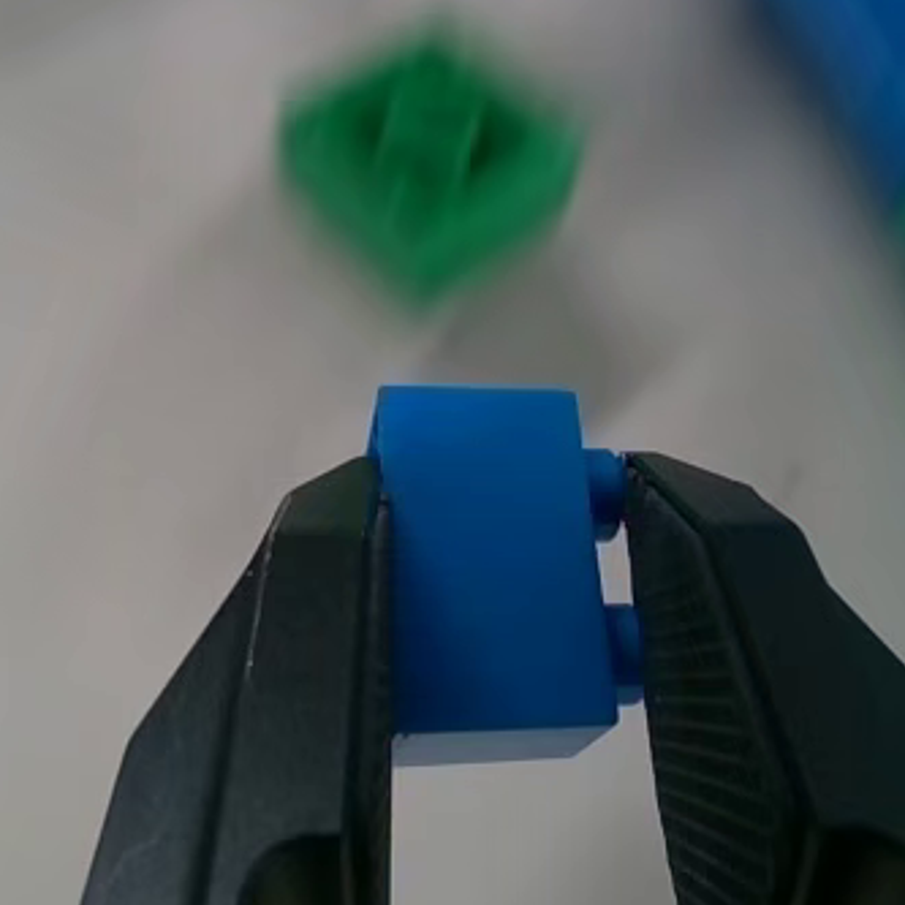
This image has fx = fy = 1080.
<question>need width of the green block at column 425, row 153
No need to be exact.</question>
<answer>4 cm.</answer>
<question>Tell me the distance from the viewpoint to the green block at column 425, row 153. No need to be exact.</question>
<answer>16 cm.</answer>
